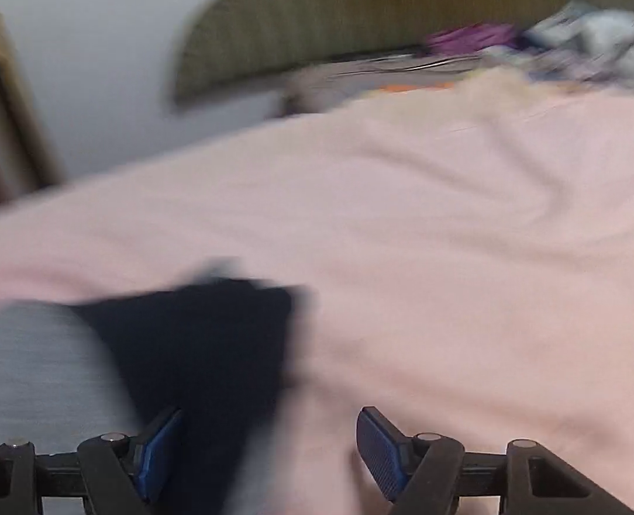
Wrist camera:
The spot at pixel [358, 310] sits 23.4 cm from the camera.
Of the two, the spot at pixel [454, 228] and the spot at pixel [101, 265], the one nearest the camera is the spot at pixel [454, 228].
The Euclidean distance from the spot at pixel [9, 259] to the spot at pixel [358, 310] measures 43.3 cm.
Checking the spot at pixel [271, 53] against the spot at pixel [458, 57], the farther from the camera turns out to be the spot at pixel [271, 53].
